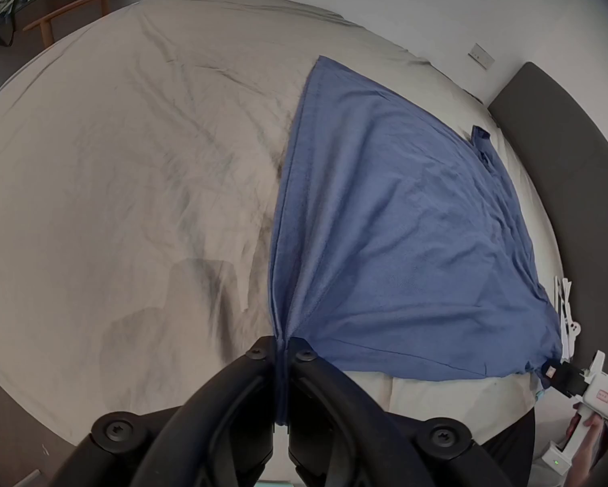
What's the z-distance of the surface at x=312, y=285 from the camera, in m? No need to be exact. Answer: 0.18 m
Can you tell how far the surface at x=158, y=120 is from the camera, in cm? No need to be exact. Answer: 20 cm
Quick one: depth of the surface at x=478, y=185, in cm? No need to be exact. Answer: 37 cm
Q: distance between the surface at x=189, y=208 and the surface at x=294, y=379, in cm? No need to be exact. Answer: 16 cm
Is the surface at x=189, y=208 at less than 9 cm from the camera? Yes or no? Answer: no
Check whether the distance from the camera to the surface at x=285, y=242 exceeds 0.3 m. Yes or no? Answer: no
